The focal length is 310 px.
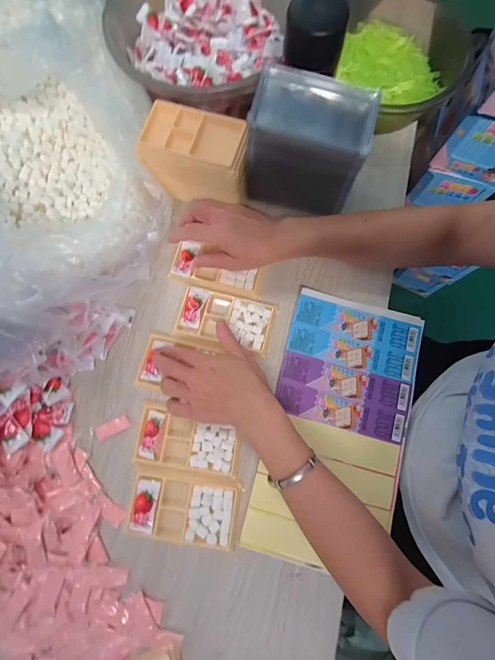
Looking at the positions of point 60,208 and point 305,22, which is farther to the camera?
point 60,208

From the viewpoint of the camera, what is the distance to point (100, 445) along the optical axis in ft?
1.330

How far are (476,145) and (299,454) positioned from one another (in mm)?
635

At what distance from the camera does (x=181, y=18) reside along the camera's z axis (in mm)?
496

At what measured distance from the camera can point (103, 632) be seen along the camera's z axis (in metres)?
0.347

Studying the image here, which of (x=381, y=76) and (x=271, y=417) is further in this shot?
(x=381, y=76)

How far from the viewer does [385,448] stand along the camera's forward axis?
39.1 centimetres

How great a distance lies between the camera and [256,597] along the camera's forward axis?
1.173 ft

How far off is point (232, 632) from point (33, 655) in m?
0.223

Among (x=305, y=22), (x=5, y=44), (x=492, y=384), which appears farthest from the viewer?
(x=5, y=44)

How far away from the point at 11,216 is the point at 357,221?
0.478 meters

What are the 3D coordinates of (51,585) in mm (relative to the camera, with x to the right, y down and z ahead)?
(-227, 296, 355)

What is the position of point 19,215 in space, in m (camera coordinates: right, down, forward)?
(-0.334, -0.168, 0.448)

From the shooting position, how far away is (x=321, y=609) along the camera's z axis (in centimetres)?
35.2

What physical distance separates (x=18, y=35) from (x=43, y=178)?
168mm

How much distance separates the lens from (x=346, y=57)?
463 millimetres

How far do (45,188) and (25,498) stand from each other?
0.440 metres

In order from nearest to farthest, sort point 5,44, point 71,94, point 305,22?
point 305,22, point 5,44, point 71,94

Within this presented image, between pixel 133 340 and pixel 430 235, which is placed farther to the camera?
pixel 133 340

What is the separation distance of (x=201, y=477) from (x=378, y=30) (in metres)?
0.728

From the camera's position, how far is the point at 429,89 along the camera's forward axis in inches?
18.57

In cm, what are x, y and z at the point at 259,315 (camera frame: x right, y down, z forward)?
(1.7, -2.1, 42.6)

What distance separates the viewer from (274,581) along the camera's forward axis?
361mm
